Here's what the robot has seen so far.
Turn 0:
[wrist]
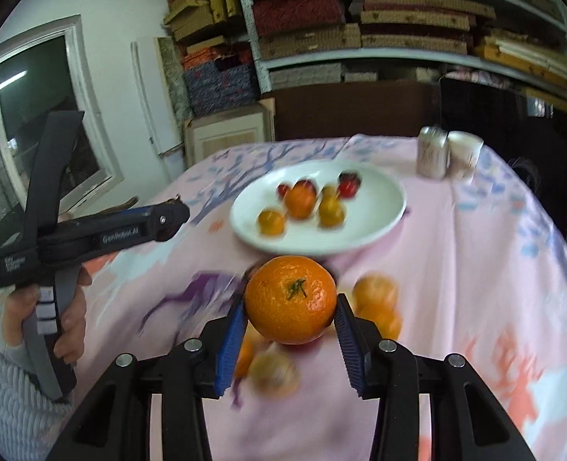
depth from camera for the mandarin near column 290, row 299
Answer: 10.0 centimeters
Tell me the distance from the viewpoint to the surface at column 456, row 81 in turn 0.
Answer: 68.2 centimeters
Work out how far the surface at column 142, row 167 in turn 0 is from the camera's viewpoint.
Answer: 124.8 centimeters
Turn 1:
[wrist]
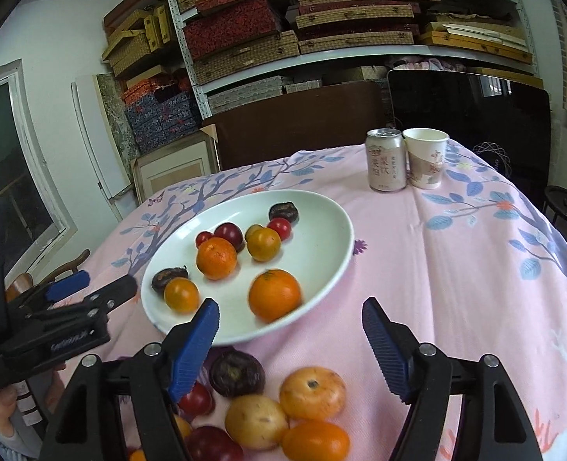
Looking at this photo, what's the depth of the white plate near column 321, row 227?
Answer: 28.5 centimeters
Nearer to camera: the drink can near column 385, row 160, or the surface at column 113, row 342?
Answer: The surface at column 113, row 342
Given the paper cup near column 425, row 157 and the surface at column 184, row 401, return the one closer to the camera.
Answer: The surface at column 184, row 401
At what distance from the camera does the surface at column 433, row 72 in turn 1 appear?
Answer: 68.1 centimeters
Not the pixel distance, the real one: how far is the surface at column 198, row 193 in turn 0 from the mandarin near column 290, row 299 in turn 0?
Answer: 47.7 centimeters
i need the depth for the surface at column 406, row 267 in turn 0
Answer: 24.6 centimeters
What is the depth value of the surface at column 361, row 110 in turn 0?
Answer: 102.3 centimeters
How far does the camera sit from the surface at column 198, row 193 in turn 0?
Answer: 52.0 centimeters
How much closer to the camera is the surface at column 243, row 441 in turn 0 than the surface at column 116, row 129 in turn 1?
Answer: 103.7 centimeters
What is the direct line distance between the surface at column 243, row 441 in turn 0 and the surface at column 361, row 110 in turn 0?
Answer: 123.4 centimeters
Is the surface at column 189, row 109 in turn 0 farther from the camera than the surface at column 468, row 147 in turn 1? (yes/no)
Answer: Yes
